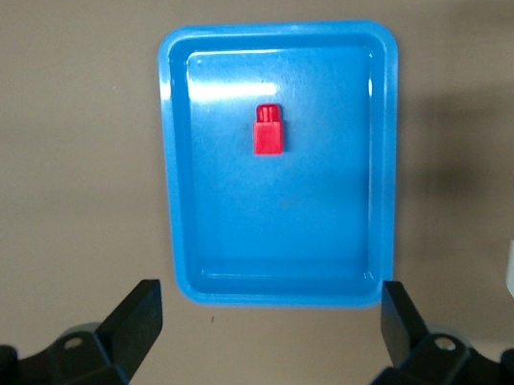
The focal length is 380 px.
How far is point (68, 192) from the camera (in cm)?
48.0
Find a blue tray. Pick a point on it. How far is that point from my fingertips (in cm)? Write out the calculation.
Where the fingertips would meet: pixel (271, 302), depth ≈ 16.4 cm
Blue tray: pixel (293, 227), depth ≈ 47.2 cm
Forward = object depth − fingertip depth = 47.2 − 16.4 = 30.8 cm
Right of the fingertips ≈ 0.8 cm
Down from the fingertips ≈ 2.1 cm
Total distance = √(forward² + right² + down²) = √(30.8² + 0.8² + 2.1²) = 30.9 cm
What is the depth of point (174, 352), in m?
0.514
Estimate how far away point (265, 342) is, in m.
0.502
